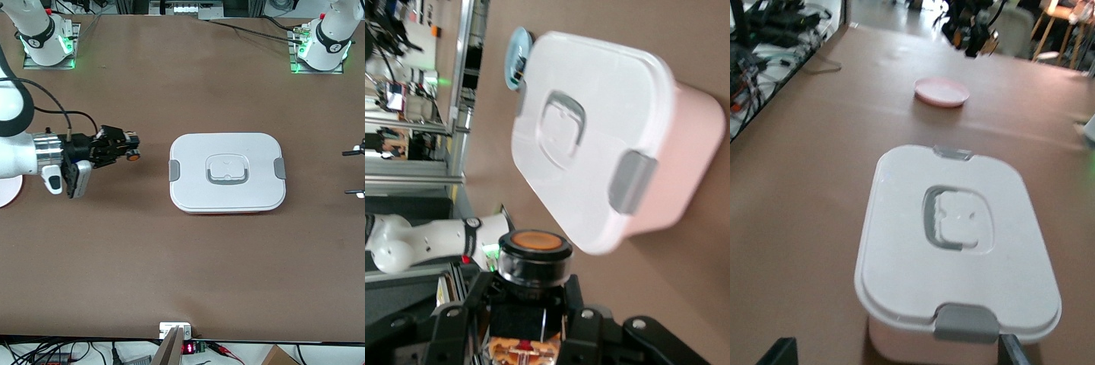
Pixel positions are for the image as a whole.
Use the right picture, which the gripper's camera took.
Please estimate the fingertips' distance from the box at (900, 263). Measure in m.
0.217
